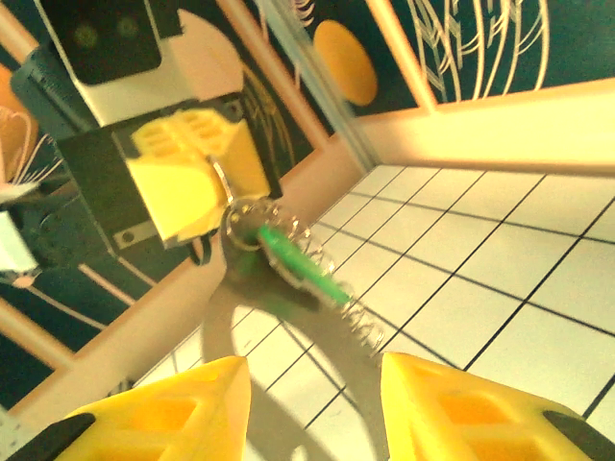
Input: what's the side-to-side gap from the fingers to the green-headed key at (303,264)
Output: 0.4 cm to the left, approximately.
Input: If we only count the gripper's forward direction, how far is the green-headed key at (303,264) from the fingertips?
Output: About 5.4 cm.
